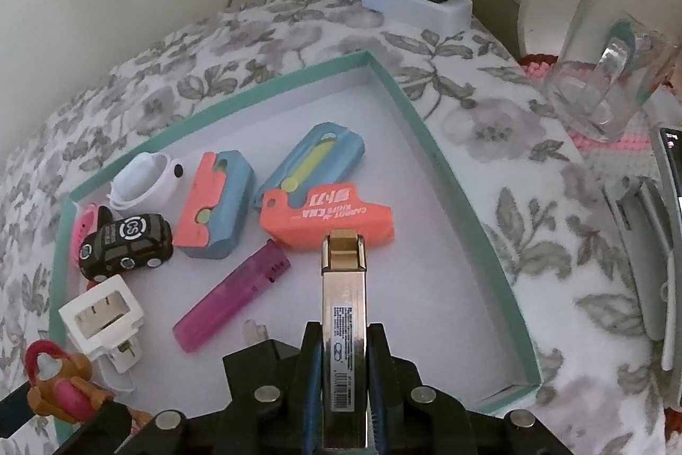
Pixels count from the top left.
**Can you estimate how wide the metal lighter seen at [344, 261] actually is? I need it in mm.**
about 14 mm

